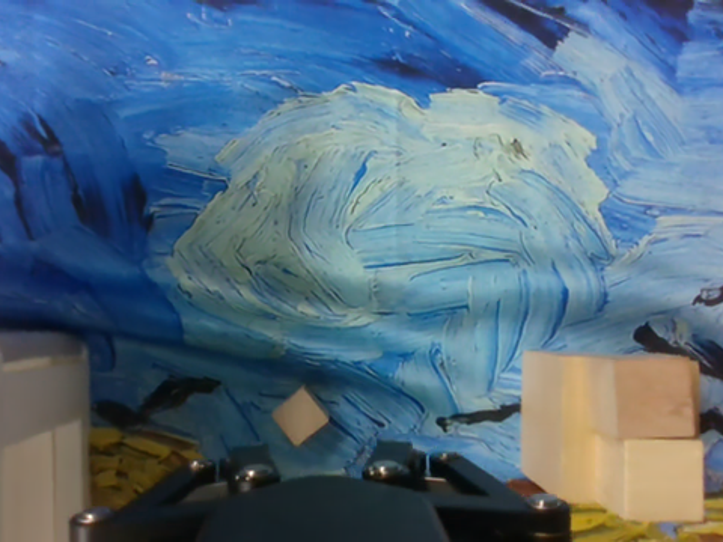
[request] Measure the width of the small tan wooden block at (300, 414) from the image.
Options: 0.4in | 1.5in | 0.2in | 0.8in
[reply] 0.8in
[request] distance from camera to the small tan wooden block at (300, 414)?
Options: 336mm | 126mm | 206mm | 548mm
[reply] 336mm
